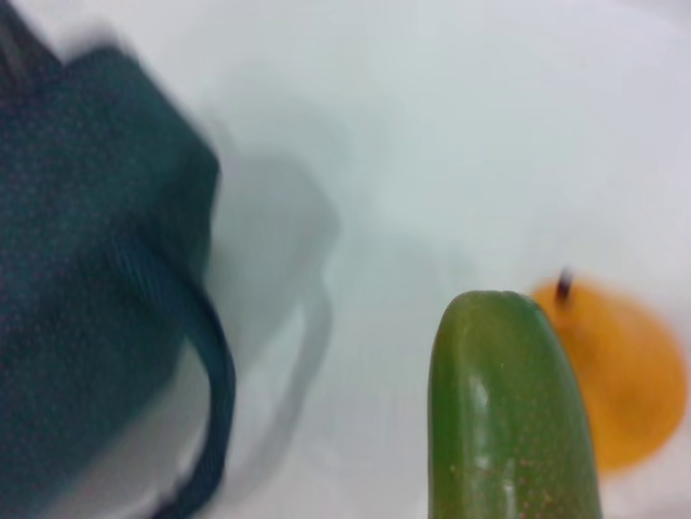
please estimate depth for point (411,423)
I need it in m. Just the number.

0.291

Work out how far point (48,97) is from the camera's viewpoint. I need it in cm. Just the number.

18.7

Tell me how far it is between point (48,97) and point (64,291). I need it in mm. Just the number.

55

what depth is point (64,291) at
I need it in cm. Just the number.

18.6

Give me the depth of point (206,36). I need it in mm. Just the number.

404

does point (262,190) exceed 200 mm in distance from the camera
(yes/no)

Yes.

